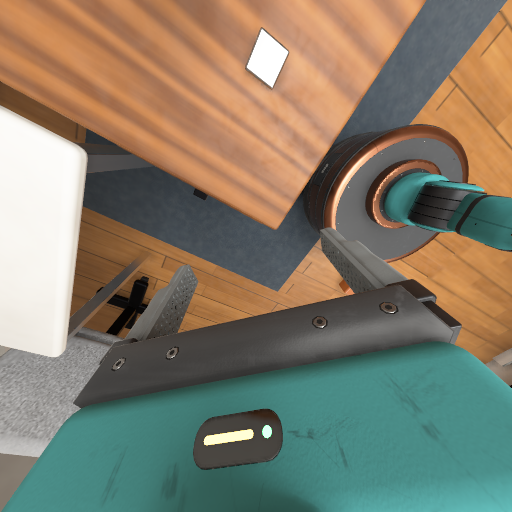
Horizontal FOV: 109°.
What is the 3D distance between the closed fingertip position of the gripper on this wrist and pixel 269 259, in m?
1.218

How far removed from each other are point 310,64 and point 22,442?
1.340 metres

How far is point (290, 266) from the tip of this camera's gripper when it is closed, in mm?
1281

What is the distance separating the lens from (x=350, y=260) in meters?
0.099

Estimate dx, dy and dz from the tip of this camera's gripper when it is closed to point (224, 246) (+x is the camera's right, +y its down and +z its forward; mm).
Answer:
(-227, -70, 1149)

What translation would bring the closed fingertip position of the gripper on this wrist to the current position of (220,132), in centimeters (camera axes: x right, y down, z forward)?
(-6.8, -24.0, 19.5)

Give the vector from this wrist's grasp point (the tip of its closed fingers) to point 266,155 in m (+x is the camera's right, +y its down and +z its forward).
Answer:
(0.022, -0.208, 0.216)

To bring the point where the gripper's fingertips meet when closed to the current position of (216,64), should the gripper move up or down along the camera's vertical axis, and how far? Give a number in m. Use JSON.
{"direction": "up", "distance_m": 0.323}

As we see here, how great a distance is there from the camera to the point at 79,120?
1.091 feet

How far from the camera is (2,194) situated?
398 millimetres

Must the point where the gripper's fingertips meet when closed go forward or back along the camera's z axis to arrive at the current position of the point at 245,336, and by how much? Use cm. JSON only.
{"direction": "back", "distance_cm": 9.3}

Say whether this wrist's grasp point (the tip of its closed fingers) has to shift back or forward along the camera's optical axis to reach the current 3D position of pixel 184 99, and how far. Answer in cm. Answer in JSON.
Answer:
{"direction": "forward", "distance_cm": 17.0}

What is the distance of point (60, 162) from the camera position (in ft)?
1.222

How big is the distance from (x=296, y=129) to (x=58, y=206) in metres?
0.554

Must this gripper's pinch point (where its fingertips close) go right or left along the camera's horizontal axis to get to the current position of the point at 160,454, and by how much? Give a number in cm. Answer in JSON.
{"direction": "left", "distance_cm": 2.0}

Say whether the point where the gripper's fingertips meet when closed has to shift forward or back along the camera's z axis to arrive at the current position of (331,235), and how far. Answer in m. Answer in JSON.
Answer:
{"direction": "back", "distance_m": 0.025}

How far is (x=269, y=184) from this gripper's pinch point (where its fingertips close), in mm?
292

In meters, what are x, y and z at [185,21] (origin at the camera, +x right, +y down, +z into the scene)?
(-0.109, -0.363, 0.278)

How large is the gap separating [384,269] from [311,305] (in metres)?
0.049

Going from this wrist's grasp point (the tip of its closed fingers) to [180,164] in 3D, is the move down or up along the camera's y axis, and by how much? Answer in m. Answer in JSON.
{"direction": "up", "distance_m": 0.191}
